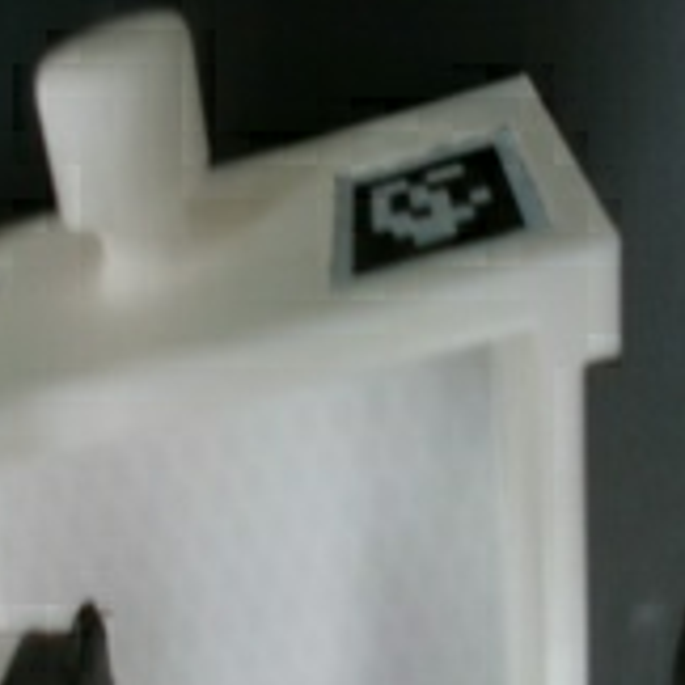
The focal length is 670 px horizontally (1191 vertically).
The z-distance from the camera to the surface at [196, 530] is 123 mm.
Going straight from the surface at [369, 501] to the surface at [602, 627] covers 49 mm.
Seen from the camera, the surface at [179, 475] lies at a depth of 120 mm.
The real-world distance between the surface at [179, 475] and the surface at [289, 611] is approximately 25 mm.
